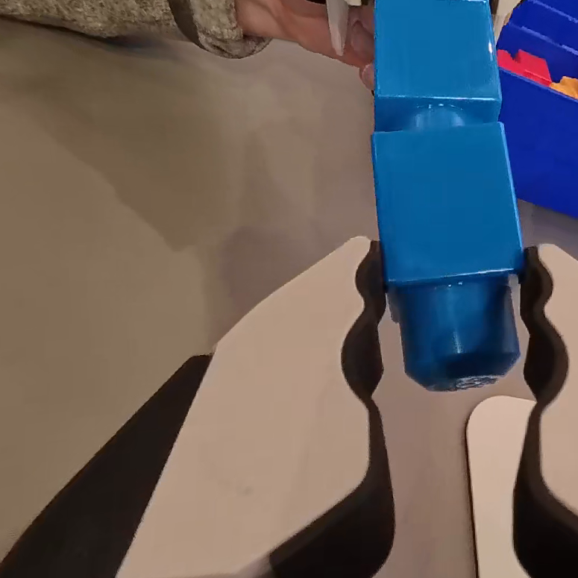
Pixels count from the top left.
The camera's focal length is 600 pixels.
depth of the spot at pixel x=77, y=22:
40.7 centimetres
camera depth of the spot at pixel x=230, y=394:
9.2 centimetres
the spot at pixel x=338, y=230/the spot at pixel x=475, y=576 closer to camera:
the spot at pixel x=475, y=576
